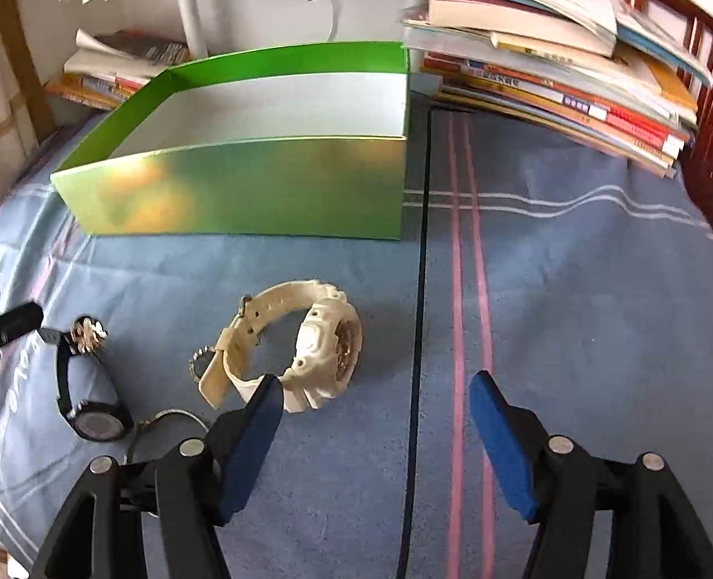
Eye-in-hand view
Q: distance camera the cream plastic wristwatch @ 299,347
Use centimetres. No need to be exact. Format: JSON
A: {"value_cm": 13}
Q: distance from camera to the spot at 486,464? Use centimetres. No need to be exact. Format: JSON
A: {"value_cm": 13}
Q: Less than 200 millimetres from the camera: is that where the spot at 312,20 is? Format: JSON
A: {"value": false}
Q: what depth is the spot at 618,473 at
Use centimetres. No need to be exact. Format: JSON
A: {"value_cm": 6}
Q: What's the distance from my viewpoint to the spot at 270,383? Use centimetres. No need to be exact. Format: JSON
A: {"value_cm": 10}
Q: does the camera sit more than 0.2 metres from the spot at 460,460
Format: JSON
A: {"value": false}
